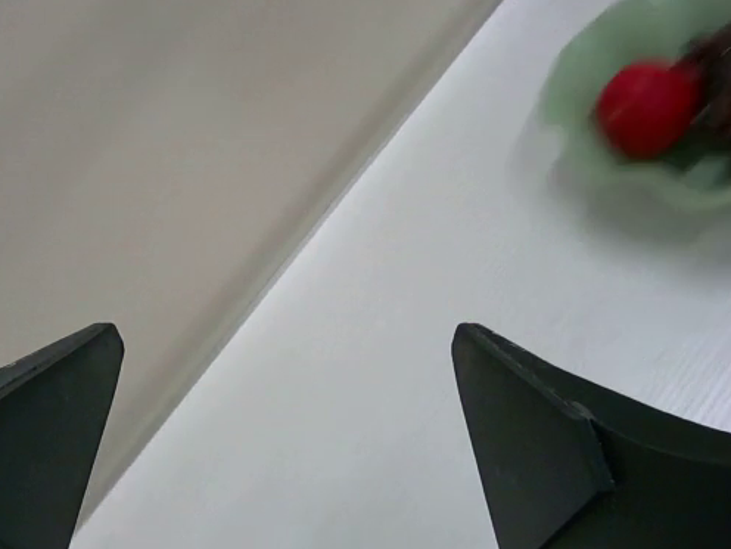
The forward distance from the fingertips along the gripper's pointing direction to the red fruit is 26.0 cm.
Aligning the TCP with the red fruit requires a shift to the right.
